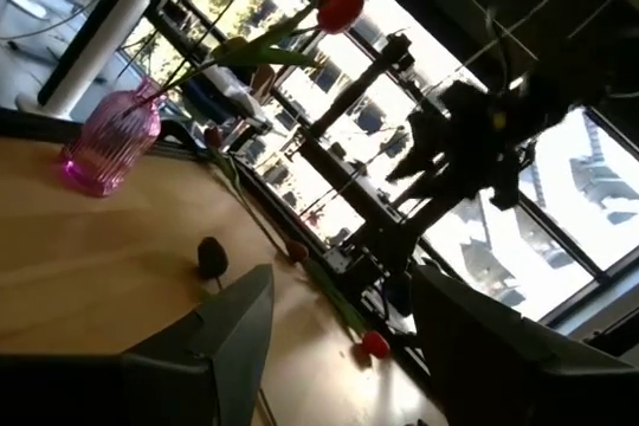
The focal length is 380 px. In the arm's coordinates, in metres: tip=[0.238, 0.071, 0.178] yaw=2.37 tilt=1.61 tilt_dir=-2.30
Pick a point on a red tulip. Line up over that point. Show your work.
Red tulip: at (331, 21)
Spot straight below the gripper: below the image
Error right in the image ≈ -0.070 m
Error up in the image ≈ 0.274 m
Image right, in the arm's axes = (cos(yaw), sin(yaw)) = (cos(2.37), sin(2.37)) = (-0.717, 0.697)
Image up, in the arm's axes = (-sin(yaw), cos(yaw)) = (-0.697, -0.717)
Move = error right × image right + error up × image up = -0.070 × (-0.717, 0.697) + 0.274 × (-0.697, -0.717) = (-0.141, -0.245) m
Target = tip + move = (0.238, 0.071) + (-0.141, -0.245) = (0.097, -0.174) m
Distance to move = √((-0.141)² + (-0.245)²) = 0.283 m
Already lined up (within 0.02 m)? 0.283 ≥ 0.02, so no
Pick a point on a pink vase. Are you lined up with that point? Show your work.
Pink vase: at (99, 157)
Spot straight below the gripper: below the image
Error right in the image ≈ -0.147 m
Error up in the image ≈ 0.279 m
Image right, in the arm's axes = (cos(yaw), sin(yaw)) = (cos(2.37), sin(2.37)) = (-0.717, 0.697)
Image up, in the arm's axes = (-sin(yaw), cos(yaw)) = (-0.697, -0.717)
Move = error right × image right + error up × image up = -0.147 × (-0.717, 0.697) + 0.279 × (-0.697, -0.717) = (-0.089, -0.303) m
Target = tip + move = (0.238, 0.071) + (-0.089, -0.303) = (0.149, -0.232) m
Distance to move = √((-0.089)² + (-0.303)²) = 0.316 m
Lined up (within 0.02 m)? 0.316 ≥ 0.02, so no
